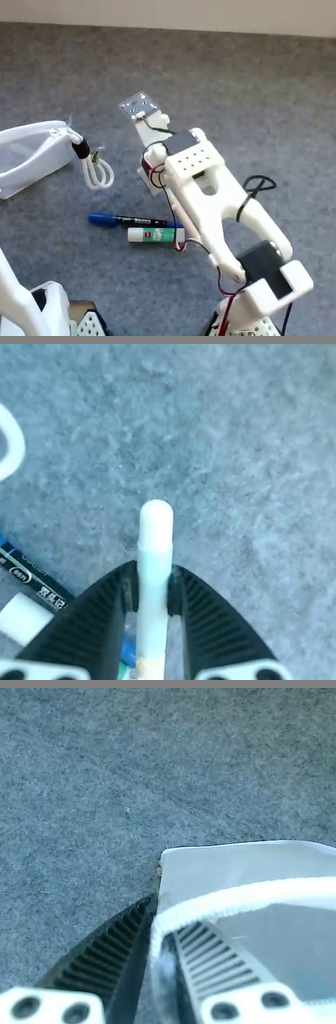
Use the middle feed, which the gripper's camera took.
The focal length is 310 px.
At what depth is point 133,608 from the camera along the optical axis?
117mm

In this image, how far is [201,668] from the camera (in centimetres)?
7.7

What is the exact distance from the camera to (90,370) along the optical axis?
148 mm

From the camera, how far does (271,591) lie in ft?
0.58

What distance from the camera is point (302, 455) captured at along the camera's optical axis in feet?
0.52

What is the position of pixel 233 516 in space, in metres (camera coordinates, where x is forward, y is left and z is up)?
(0.166, -0.035, -0.002)

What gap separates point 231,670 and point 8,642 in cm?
14.7

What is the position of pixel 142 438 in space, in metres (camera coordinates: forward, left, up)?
(0.156, 0.012, 0.036)

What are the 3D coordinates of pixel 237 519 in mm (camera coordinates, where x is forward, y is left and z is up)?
(167, -37, -4)

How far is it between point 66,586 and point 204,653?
10.8 cm

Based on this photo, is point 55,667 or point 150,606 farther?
point 150,606

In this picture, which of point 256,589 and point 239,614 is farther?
point 256,589

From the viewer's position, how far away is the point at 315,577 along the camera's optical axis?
0.569 feet

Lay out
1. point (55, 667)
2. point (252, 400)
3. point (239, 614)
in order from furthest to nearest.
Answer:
point (252, 400) → point (239, 614) → point (55, 667)

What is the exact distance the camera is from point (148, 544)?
115 millimetres

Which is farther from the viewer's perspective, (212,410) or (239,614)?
(212,410)

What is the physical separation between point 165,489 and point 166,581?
0.06 m

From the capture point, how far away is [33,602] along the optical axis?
0.548 ft

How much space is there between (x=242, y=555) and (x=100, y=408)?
105 millimetres

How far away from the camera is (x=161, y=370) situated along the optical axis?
0.492 ft

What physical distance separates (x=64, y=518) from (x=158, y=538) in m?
0.07

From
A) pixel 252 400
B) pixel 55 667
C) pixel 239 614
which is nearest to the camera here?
pixel 55 667
